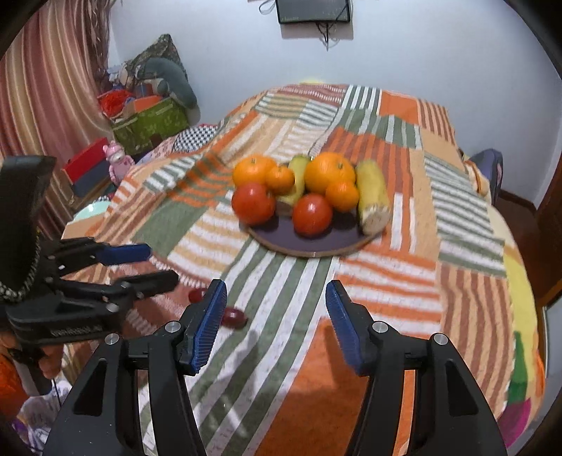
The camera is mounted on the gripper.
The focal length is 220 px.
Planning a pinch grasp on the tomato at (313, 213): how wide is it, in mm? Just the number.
42
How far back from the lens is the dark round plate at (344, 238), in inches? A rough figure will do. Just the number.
9
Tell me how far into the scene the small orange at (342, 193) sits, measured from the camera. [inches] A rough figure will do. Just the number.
8
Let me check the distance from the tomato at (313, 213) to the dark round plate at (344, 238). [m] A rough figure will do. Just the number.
0.05
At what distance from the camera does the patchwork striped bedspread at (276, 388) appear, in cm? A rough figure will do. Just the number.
13
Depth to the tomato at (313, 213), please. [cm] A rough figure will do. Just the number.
22
